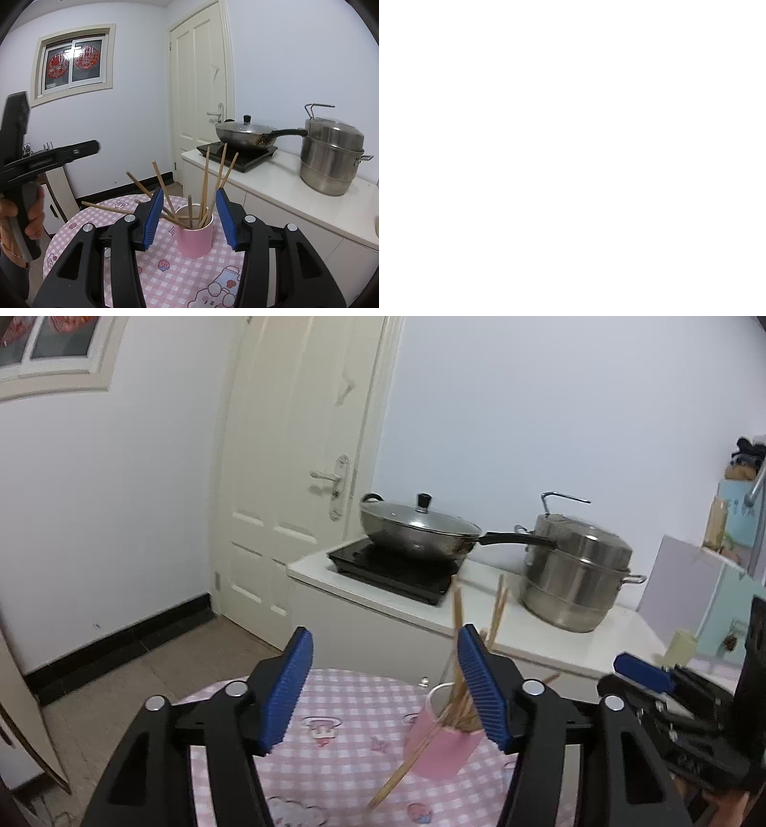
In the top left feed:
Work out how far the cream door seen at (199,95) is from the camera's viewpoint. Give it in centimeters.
Maybe 126.0 cm.
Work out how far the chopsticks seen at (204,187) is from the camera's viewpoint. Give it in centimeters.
Maybe 30.4 cm.
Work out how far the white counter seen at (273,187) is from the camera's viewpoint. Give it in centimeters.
Maybe 41.8 cm.
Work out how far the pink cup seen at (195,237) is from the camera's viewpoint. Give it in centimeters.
Maybe 24.6 cm.
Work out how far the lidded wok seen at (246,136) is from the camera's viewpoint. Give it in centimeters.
Maybe 55.3 cm.
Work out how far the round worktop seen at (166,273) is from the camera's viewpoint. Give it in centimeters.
Maybe 23.6 cm.
